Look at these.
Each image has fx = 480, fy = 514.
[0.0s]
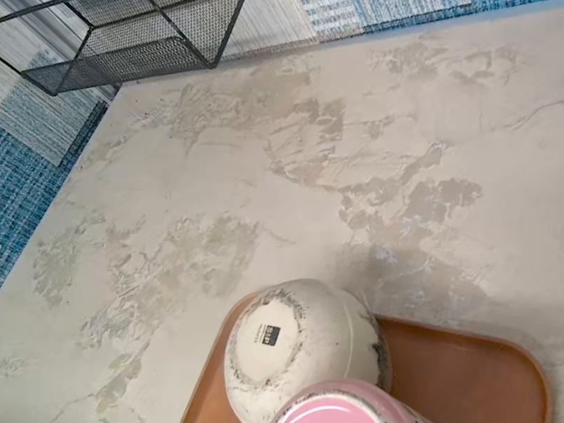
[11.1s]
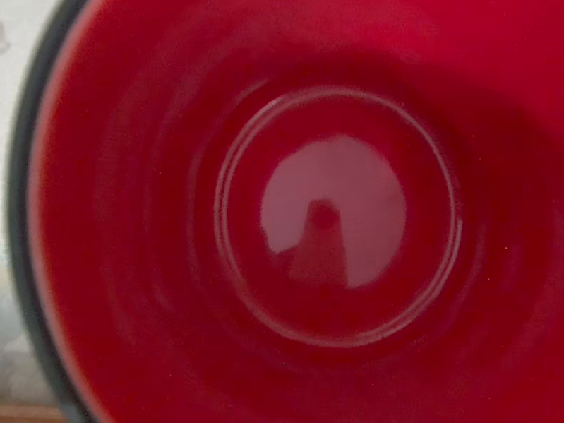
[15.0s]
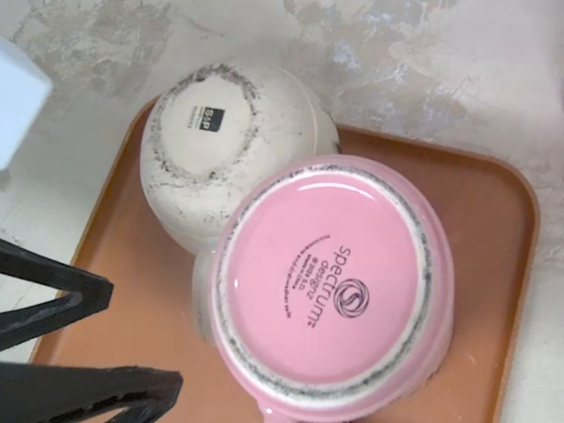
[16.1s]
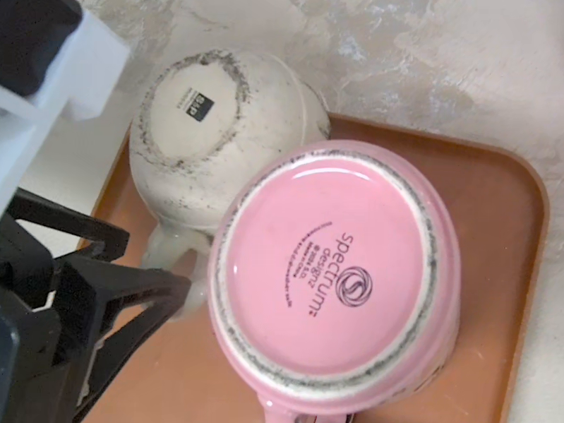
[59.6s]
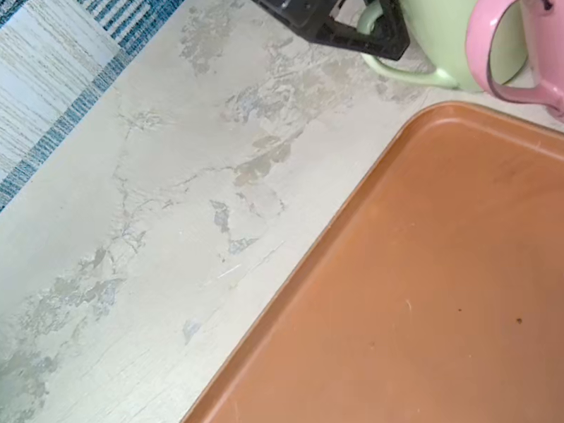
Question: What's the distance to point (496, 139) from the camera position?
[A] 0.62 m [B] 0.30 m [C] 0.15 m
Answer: B

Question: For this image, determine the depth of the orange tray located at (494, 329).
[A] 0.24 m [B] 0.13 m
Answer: A

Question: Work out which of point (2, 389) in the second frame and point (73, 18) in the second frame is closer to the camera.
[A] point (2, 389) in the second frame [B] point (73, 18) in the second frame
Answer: B

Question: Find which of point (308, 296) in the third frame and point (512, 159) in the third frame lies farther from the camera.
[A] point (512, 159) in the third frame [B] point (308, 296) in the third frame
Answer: A

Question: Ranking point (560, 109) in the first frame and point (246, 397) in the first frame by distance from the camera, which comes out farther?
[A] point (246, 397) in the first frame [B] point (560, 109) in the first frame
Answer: B

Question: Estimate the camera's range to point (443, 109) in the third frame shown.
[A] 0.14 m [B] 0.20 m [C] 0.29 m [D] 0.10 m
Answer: C

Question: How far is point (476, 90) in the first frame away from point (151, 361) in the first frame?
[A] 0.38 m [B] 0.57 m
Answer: A

